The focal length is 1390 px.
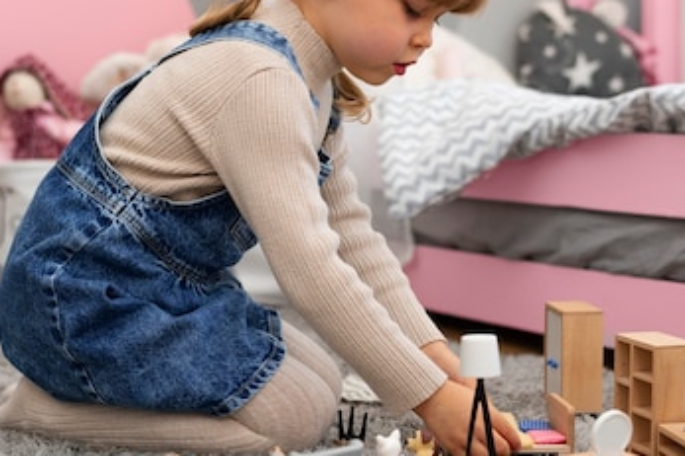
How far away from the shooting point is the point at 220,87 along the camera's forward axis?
128cm

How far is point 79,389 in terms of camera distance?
1.34 m

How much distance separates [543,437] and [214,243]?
367mm

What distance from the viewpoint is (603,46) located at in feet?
8.95

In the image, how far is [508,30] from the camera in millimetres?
2856

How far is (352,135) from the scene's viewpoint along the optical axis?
227 centimetres

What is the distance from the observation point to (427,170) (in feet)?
6.76

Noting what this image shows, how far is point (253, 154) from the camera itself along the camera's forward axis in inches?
48.4

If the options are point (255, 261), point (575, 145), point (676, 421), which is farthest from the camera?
point (255, 261)

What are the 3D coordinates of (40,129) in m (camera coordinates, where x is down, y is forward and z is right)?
(-0.17, 2.43, -0.52)

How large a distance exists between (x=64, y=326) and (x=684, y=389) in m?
0.57

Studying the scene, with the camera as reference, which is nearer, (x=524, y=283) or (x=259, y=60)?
(x=259, y=60)

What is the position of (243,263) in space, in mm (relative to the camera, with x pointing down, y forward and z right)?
(59, 2360, -165)

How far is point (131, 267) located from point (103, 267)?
26 millimetres

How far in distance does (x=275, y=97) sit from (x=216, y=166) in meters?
0.09

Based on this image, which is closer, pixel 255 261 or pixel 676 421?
pixel 676 421

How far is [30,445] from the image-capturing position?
1.35 metres

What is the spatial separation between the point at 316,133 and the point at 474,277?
2.83 ft

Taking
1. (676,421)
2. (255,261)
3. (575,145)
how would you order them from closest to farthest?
(676,421)
(575,145)
(255,261)

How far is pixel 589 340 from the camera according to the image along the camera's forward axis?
1.45 m

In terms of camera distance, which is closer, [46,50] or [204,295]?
[204,295]

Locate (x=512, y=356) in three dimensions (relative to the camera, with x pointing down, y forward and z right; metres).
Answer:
(0.18, 1.90, 0.23)

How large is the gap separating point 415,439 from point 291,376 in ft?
0.45
